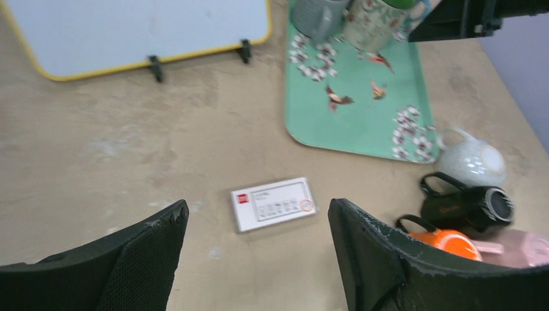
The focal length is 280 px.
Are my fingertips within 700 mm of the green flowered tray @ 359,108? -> yes
